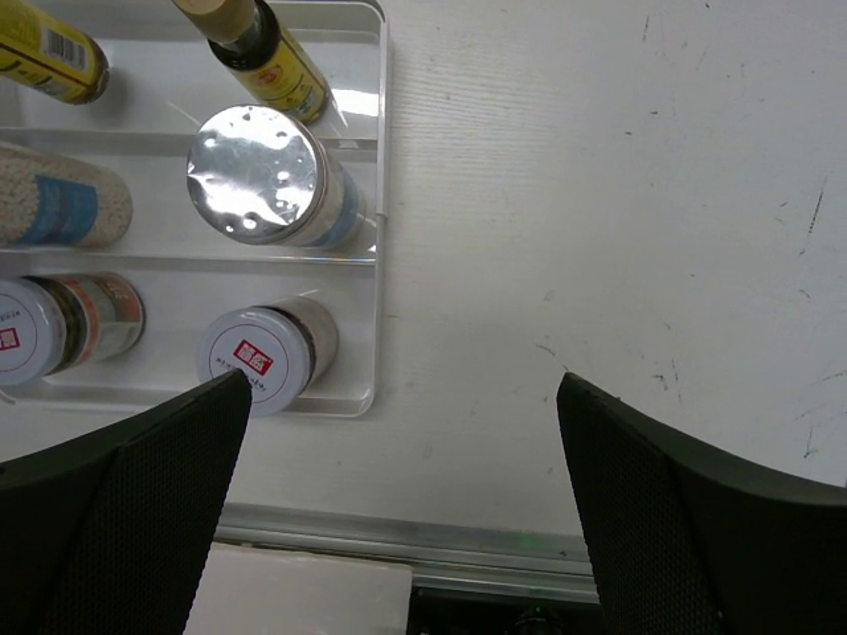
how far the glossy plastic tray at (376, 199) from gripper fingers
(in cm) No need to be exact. ~21 centimeters
